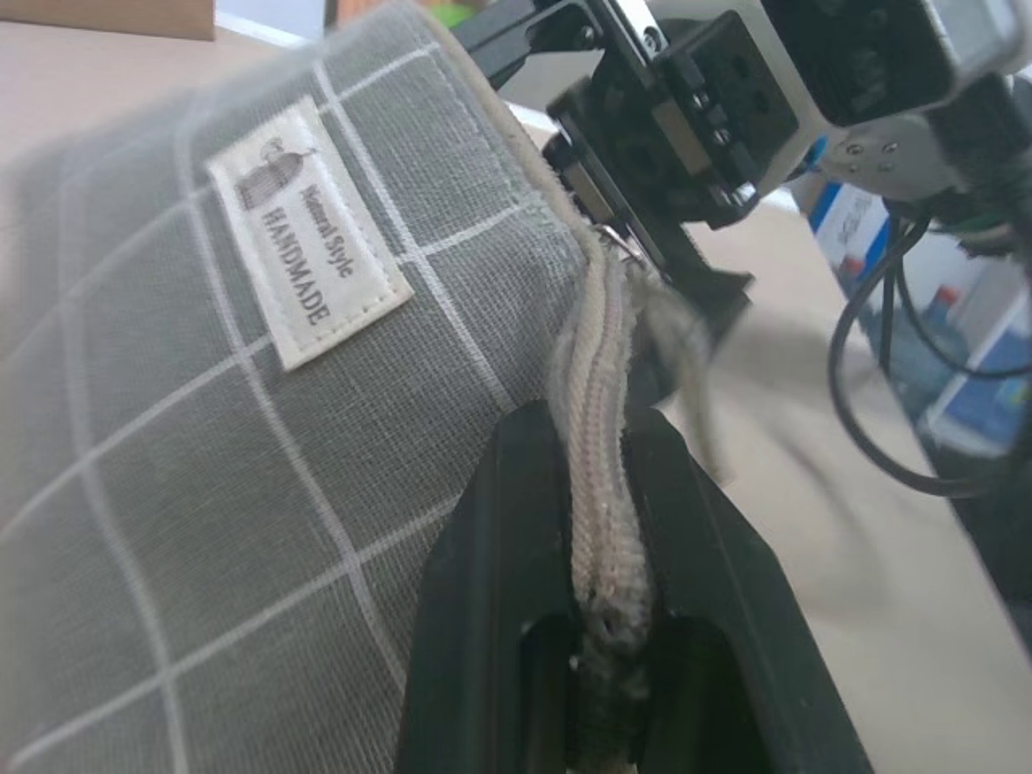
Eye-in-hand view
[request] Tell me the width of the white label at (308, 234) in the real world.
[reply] 0.024 meters
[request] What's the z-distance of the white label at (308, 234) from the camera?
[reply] 0.114 meters
